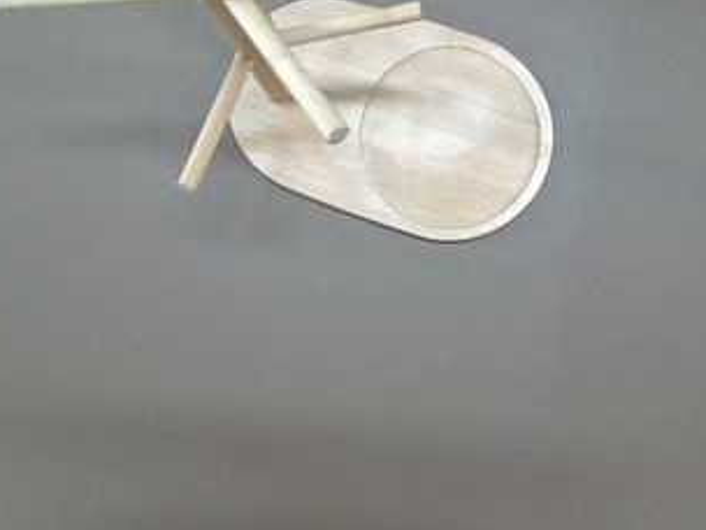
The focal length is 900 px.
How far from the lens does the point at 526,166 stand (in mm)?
599

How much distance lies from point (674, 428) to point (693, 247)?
0.412 feet

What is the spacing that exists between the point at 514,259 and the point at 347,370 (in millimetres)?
136

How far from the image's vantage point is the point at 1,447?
0.62 meters

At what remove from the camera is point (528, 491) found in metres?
0.61

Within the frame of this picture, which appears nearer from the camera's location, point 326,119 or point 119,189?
point 326,119

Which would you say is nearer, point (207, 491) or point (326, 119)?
point (326, 119)

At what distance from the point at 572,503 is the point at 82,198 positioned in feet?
1.29

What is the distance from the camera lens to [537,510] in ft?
2.00

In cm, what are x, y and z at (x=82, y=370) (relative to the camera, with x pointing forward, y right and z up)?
(61.4, -18.3, -7.2)

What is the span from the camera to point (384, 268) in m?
0.61

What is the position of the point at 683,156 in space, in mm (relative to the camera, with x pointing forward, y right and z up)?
(605, 224, 73)

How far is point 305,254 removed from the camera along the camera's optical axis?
0.61 metres

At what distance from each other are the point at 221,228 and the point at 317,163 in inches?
3.04

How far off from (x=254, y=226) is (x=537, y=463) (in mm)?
253

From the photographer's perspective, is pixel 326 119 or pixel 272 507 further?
pixel 272 507

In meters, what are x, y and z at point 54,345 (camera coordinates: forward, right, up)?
(0.614, -0.201, -0.055)

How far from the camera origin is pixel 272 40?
0.35m

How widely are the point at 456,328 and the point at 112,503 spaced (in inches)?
10.41

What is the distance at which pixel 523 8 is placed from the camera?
0.60 meters

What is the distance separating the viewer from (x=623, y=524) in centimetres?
61.0
